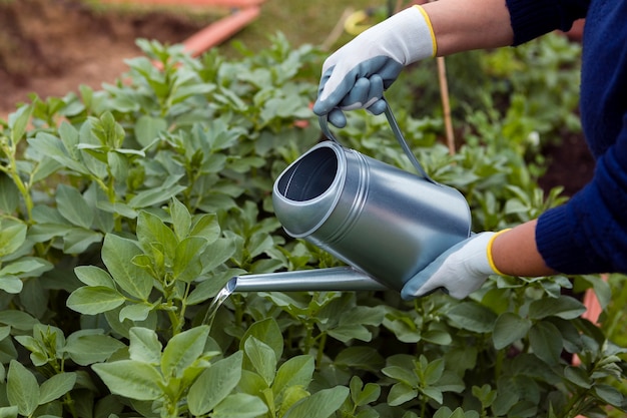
How far does the gardening glove @ (x=373, y=64) lie from the point of view of this shot? About 1.60 m.
Before I do anything, I need to know how wide the gardening glove @ (x=373, y=64) is. About 0.08 m.
which of the ribbed sweater cuff @ (x=562, y=244) and the yellow glove cuff @ (x=430, y=28) does the camera see from farther away The yellow glove cuff.
How long is the watering can spout @ (x=306, y=281) in actual size? About 0.21 m.
